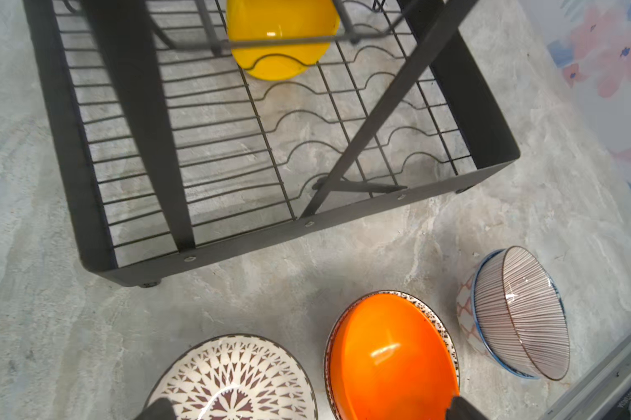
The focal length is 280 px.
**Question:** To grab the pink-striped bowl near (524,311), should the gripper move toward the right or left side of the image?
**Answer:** right

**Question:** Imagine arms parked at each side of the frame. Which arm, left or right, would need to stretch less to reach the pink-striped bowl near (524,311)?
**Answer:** right

